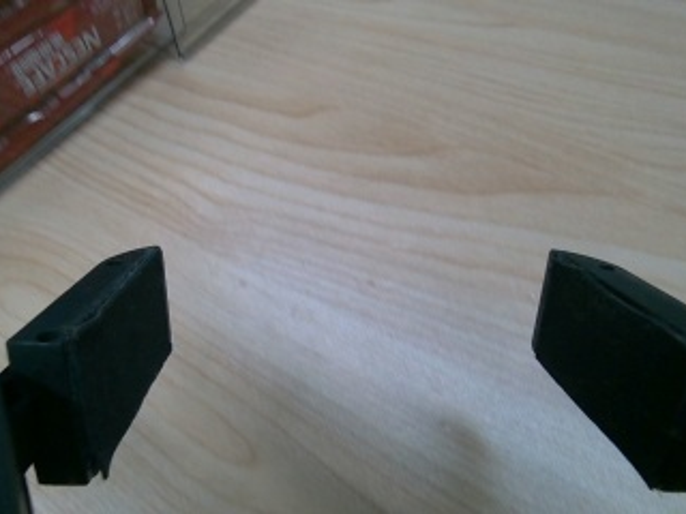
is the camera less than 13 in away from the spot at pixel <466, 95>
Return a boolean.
true
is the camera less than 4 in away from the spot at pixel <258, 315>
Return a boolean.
false
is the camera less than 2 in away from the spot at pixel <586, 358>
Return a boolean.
false
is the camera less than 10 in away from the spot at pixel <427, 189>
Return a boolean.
true
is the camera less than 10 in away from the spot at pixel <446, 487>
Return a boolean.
true
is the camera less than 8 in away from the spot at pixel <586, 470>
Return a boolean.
true
